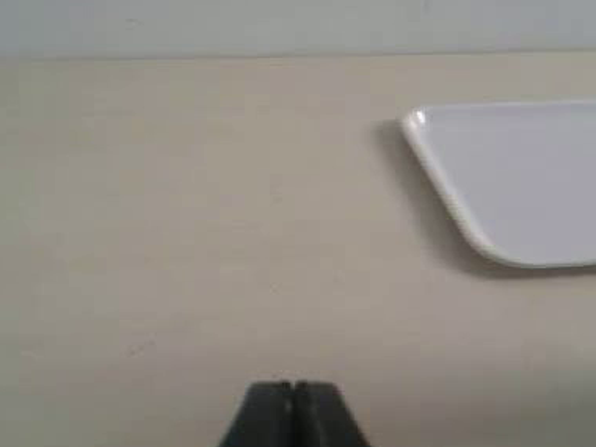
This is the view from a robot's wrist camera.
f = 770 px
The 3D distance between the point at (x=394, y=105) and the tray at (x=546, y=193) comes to 14.7 cm.
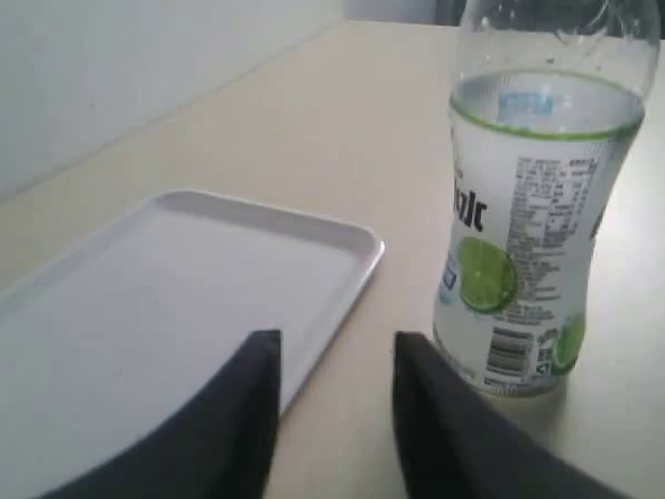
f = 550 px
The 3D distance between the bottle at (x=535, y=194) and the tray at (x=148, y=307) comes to 22.6 cm.
